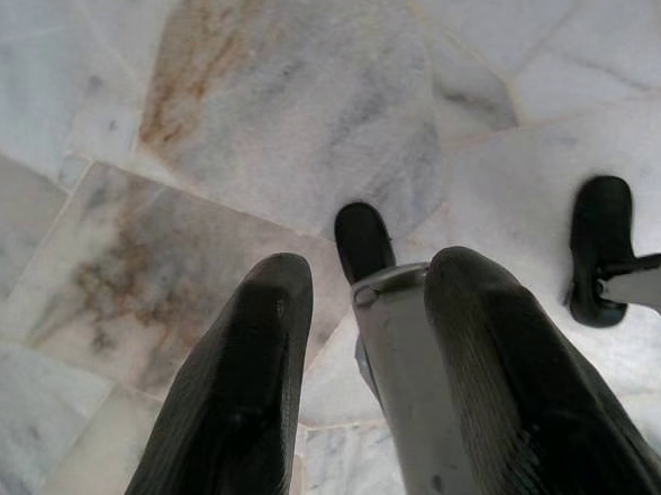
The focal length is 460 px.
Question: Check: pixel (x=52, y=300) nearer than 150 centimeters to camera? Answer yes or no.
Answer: yes

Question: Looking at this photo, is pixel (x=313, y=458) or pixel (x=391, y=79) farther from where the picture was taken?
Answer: pixel (x=313, y=458)

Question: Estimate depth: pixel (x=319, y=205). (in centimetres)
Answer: 64.3

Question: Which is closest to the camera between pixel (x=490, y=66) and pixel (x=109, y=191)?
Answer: pixel (x=490, y=66)

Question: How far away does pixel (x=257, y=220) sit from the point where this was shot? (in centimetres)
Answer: 65.8

